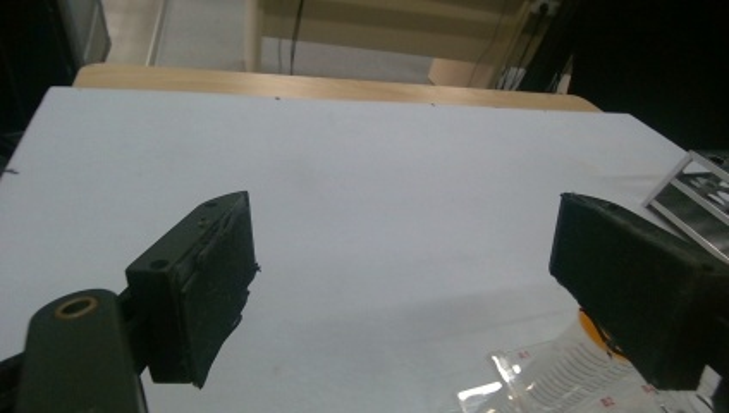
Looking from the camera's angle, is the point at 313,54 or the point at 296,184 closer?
the point at 296,184

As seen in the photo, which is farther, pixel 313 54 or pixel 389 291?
pixel 313 54

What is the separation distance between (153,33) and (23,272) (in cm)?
239.8

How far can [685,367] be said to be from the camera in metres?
0.07

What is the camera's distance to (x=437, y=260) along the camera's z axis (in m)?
0.28

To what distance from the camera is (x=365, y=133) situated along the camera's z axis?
15.56 inches

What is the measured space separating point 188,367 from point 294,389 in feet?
0.45

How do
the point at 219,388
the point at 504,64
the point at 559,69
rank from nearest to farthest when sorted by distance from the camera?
the point at 219,388 → the point at 559,69 → the point at 504,64

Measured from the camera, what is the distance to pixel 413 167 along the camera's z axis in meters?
0.37

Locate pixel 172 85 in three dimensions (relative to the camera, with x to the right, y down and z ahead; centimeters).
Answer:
(-21.5, -13.6, 41.6)

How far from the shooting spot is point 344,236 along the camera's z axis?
27.8 centimetres

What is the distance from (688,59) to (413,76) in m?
1.57

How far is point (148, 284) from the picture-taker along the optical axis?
0.206ft

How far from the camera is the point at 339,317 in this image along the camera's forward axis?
22.7 centimetres

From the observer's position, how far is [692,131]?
107.9 centimetres

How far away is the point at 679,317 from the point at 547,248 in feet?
0.90

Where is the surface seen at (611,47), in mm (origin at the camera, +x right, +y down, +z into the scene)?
(881, -568, 1321)
